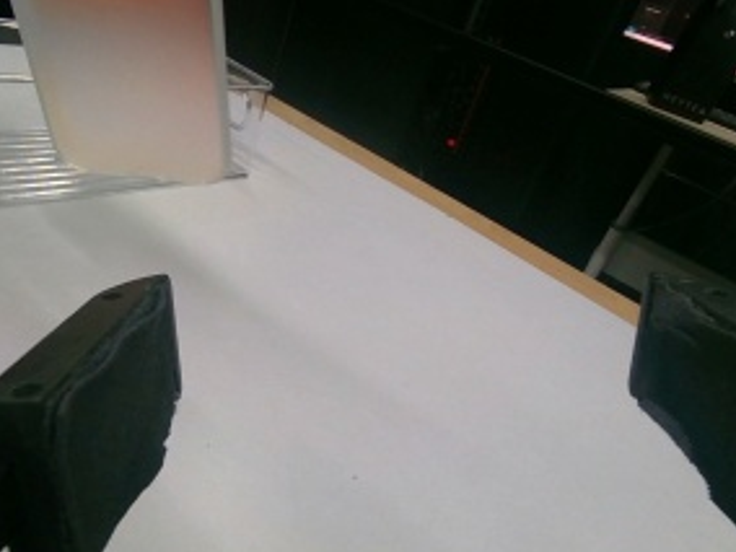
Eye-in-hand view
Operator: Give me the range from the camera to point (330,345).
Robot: It's about 0.294m away.
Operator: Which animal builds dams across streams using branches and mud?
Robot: The beaver builds dams from branches and mud.
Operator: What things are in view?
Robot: A white table, a pale upright board-like object, a metal wire rack, and dark gripper fingers.
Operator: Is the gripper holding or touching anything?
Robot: No, the gripper is open and there is nothing between its fingers.
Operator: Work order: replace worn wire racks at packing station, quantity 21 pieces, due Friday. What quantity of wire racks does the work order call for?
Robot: 21 pieces
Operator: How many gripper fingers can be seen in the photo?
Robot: Two gripper fingers can be seen.
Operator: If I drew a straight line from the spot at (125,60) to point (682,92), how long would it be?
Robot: It's about 1.219m.
